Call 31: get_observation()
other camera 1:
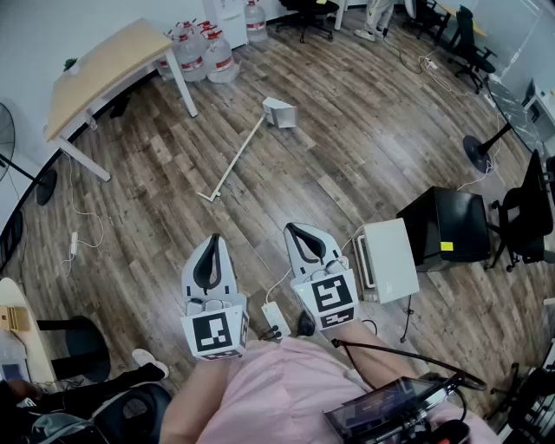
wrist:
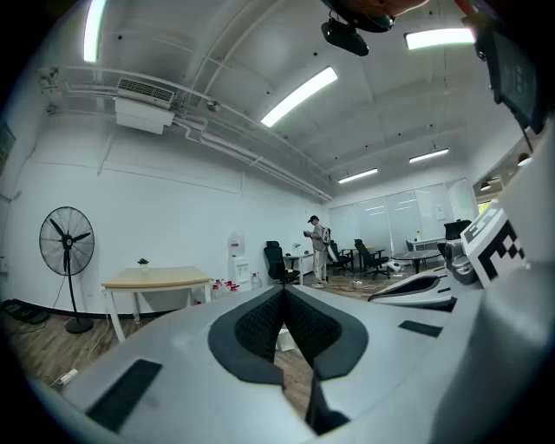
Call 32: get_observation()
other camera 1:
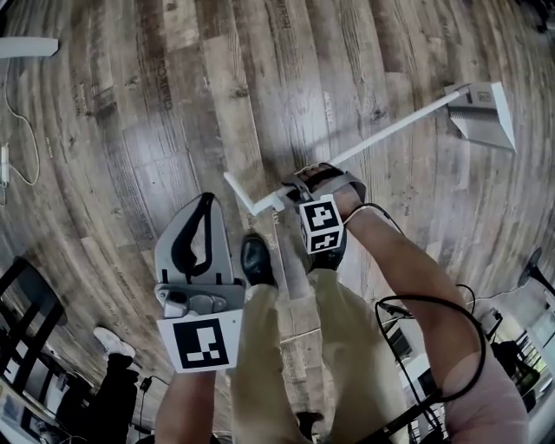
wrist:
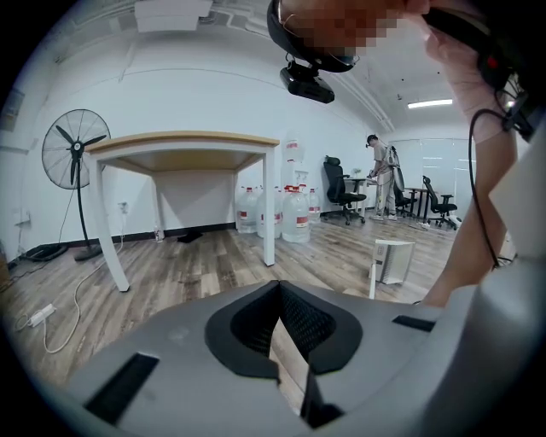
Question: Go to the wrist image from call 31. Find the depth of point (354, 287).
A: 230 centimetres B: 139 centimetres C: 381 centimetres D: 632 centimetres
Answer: A

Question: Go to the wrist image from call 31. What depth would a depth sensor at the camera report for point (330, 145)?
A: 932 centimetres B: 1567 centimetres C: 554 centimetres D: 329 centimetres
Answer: D

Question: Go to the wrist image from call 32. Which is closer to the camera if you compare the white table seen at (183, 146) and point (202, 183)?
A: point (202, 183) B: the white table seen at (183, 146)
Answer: B

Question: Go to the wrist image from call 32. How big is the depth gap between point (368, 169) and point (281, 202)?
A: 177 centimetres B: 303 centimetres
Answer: A

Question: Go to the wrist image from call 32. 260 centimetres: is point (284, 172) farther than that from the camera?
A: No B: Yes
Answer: A

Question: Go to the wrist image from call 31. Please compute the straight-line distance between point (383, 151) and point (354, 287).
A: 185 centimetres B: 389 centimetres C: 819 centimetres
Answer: B

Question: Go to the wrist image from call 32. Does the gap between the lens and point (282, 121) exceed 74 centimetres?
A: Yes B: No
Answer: A

